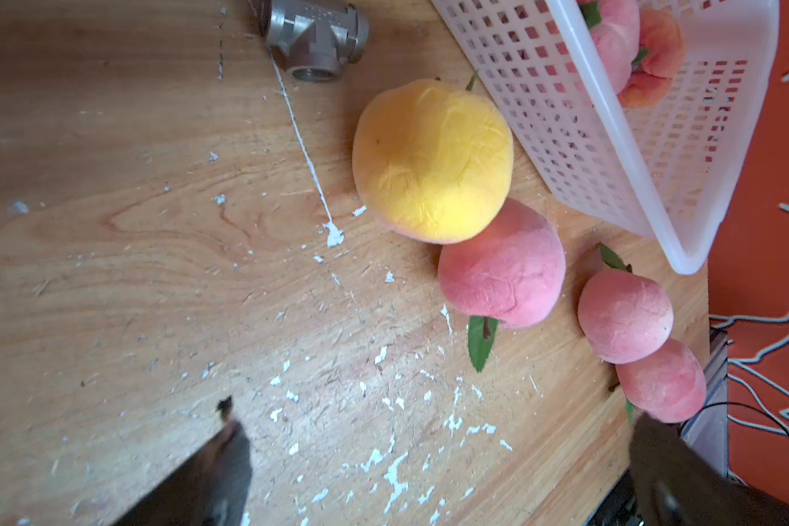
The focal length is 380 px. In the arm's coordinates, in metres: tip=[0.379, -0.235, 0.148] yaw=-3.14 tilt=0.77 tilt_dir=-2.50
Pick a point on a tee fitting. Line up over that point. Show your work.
Tee fitting: at (313, 29)
Where the gripper would land: (277, 323)
Offset right in the image ≈ 0.009 m
Offset up in the image ≈ 0.131 m
Image right, in the arm's axes = (cos(yaw), sin(yaw)) = (cos(-3.14), sin(-3.14)) = (-1.000, -0.002)
Image up, in the arm's axes = (-sin(yaw), cos(yaw)) = (0.002, -1.000)
Move = offset right × image right + offset up × image up = 0.009 × (-1.000, -0.002) + 0.131 × (0.002, -1.000) = (-0.009, -0.131) m
Target = tip + move = (0.379, -0.235) + (-0.009, -0.131) = (0.370, -0.366) m
Distance to move = √((-0.009)² + (-0.131)²) = 0.131 m
Lined up already (within 0.02 m)? 0.131 ≥ 0.02, so no
